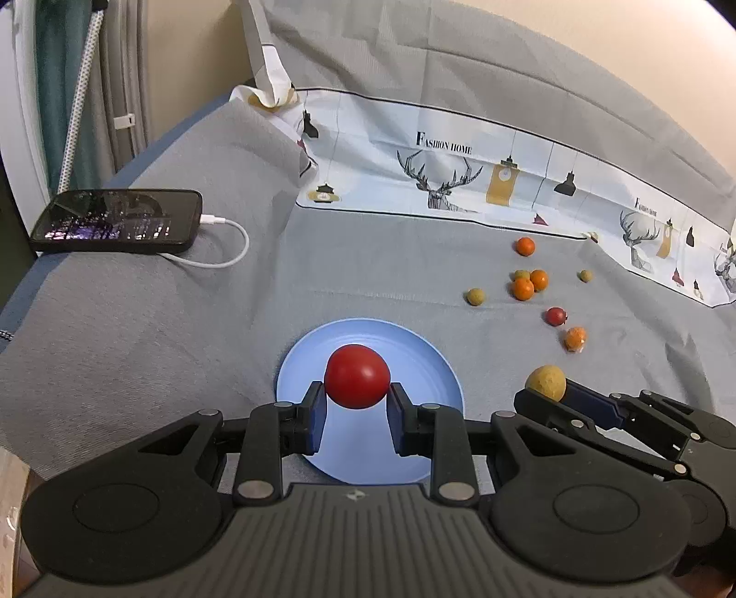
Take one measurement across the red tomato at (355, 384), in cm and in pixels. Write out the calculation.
Actual size: about 2.8 cm
Endpoints: (349, 408), (365, 346)
Apparent size = sqrt((365 - 349)^2 + (408 - 346)^2) = 64 px
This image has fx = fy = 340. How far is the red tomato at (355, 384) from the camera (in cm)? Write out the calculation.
Depth = focal length * actual size / apparent size = 340 * 2.8 / 64 = 14.9 cm
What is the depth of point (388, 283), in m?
0.50
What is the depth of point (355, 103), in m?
0.58
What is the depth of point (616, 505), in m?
0.04
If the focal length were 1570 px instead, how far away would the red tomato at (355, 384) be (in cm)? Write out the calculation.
Depth = focal length * actual size / apparent size = 1570 * 2.8 / 64 = 68.7 cm
